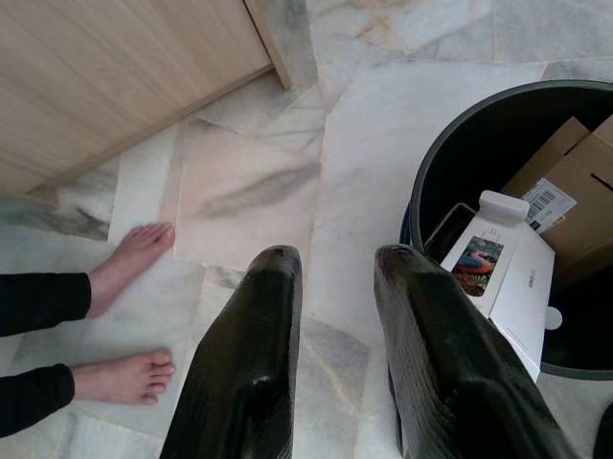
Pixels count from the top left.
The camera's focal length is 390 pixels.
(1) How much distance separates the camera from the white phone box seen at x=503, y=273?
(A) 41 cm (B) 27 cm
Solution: (A) 41 cm
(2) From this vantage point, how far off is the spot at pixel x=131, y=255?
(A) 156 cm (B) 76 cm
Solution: (B) 76 cm
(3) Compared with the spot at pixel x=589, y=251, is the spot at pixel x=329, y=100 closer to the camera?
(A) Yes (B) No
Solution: (B) No
